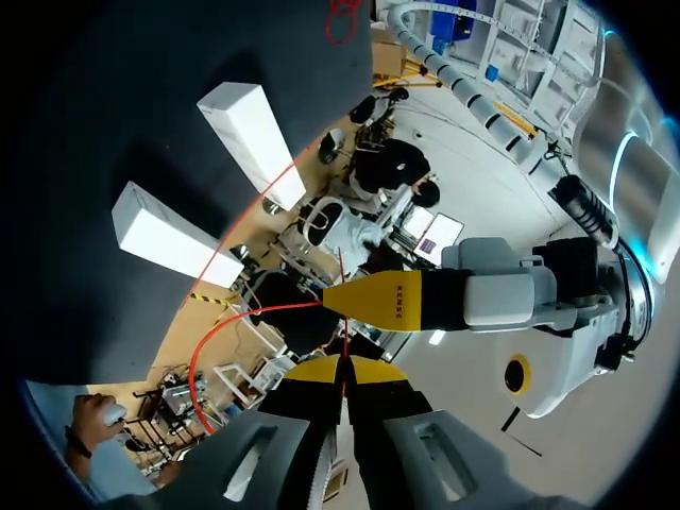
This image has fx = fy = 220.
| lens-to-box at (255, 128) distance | 0.26 m. |
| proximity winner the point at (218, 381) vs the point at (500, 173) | The point at (500, 173). |
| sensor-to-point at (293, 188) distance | 0.43 m. |
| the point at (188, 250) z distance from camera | 0.29 m. |
